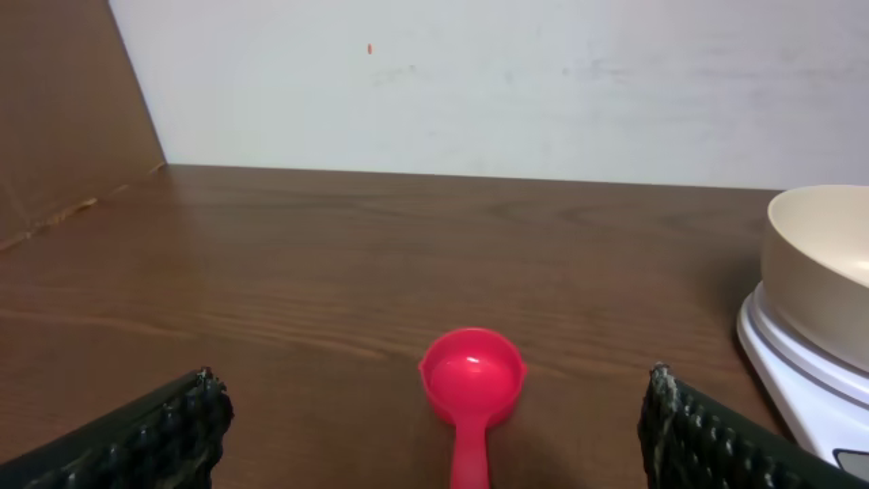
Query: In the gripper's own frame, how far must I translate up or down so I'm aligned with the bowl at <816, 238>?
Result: down: 6.8cm
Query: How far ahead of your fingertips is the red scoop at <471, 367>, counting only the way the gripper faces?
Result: 16.1cm
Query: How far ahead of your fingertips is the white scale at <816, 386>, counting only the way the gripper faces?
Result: 13.1cm
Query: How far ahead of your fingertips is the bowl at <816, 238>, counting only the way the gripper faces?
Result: 22.8cm
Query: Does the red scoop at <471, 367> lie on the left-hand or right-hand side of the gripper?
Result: right
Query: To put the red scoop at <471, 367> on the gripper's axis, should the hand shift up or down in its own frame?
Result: down
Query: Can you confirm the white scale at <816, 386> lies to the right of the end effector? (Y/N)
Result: Y
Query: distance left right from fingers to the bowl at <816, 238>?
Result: right: 28.6cm
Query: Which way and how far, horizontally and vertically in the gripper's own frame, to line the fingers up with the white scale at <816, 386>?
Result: right: 23.1cm, down: 12.2cm
